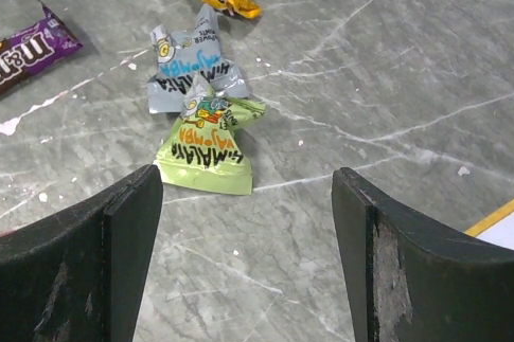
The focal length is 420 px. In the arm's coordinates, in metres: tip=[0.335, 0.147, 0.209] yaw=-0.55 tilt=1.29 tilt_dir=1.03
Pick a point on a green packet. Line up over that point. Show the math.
Green packet: pixel (201, 158)
Going straight down, the gripper lands at: (264, 245)
Error right in the picture ~ -0.052 m
Error up in the picture ~ 0.069 m
Picture right, in the arm's axes = (cos(yaw), sin(yaw)) = (cos(-0.55), sin(-0.55)) = (0.853, -0.523)
Picture up, in the arm's axes = (-sin(yaw), cos(yaw)) = (0.523, 0.853)
Move = error right * picture right + error up * picture up = -0.052 * (0.853, -0.523) + 0.069 * (0.523, 0.853) = (-0.008, 0.086) m
Goal = tip + move = (0.335, 0.147) + (-0.008, 0.086) = (0.327, 0.233) m
Distance to move = sqrt((-0.008)**2 + 0.086**2) = 0.086 m
Lined up before moving (within 0.02 m)? 0.086 >= 0.02, so no
